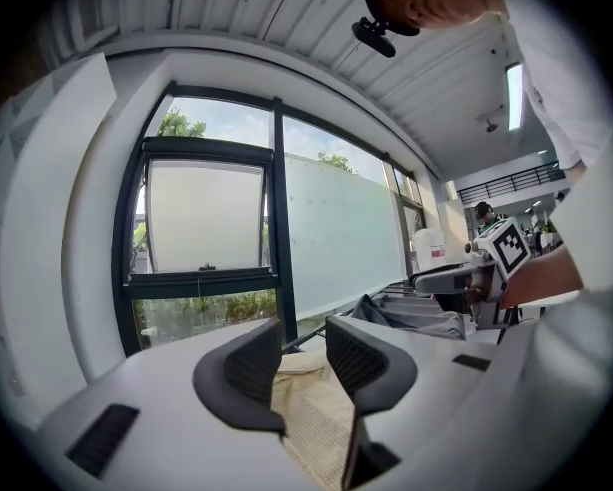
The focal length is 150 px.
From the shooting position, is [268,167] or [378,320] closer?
[378,320]

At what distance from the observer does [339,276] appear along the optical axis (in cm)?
121.4

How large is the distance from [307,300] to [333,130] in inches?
67.61

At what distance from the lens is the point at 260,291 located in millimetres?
907

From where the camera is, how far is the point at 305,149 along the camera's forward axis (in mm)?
1205

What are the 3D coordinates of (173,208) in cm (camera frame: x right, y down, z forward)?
(-81.7, -23.0, 73.3)

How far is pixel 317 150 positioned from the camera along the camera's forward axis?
1.28m

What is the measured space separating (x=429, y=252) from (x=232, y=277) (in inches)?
60.40

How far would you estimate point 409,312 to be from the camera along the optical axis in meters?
0.53

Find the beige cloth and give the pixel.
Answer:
(317, 420)

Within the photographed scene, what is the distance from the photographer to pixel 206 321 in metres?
0.73

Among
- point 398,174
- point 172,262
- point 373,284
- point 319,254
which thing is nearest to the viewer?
point 172,262

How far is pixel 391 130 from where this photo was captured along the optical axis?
1551mm

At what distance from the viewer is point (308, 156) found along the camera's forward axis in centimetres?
121.0

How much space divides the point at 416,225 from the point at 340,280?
6.684ft

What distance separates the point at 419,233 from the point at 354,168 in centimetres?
95.2

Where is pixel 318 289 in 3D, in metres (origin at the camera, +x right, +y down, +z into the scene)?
(0.090, 0.328, 1.098)

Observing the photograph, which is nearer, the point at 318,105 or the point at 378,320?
the point at 378,320
